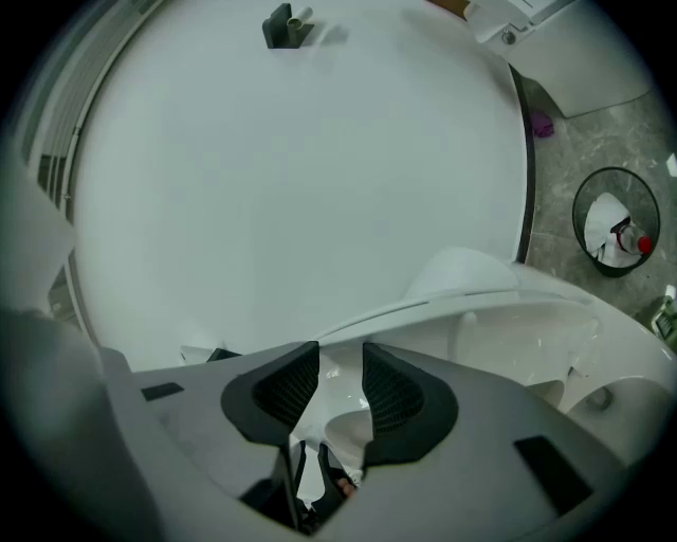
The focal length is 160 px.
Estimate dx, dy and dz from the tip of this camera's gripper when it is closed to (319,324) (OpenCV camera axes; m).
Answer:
(-0.047, 0.111, 0.317)

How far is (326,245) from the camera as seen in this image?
379mm

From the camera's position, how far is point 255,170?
32.7 centimetres

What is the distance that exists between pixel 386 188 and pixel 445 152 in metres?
0.223

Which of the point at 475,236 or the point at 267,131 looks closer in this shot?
the point at 267,131

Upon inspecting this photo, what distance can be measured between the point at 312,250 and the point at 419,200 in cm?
29.8

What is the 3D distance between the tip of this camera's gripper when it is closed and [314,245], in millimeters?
293

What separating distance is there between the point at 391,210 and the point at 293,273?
28.8 cm

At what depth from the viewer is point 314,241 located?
375 millimetres

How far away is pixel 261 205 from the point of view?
0.347 metres

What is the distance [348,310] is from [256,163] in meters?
0.440

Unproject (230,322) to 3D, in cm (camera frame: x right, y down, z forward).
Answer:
(-32.2, 16.9, 40.3)

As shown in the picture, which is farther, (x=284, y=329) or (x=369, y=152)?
(x=284, y=329)

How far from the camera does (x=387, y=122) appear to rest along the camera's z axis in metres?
0.320

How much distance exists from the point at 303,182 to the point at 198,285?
0.408 meters

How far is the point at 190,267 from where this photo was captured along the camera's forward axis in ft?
1.181

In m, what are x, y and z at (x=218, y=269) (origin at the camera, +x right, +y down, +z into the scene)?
(-0.323, 0.012, 0.369)

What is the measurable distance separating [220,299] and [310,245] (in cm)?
30.2

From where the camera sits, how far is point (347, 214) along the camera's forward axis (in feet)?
1.204

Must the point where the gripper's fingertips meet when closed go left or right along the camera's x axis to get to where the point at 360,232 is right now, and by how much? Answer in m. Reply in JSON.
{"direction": "right", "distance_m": 0.056}

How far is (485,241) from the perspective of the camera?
41.2 centimetres

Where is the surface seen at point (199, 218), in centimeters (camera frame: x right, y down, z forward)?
(-37.1, -12.2, 33.6)

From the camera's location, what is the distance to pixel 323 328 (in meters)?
0.428

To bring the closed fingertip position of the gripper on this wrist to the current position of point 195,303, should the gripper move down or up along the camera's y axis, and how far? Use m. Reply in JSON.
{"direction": "down", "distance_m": 0.064}
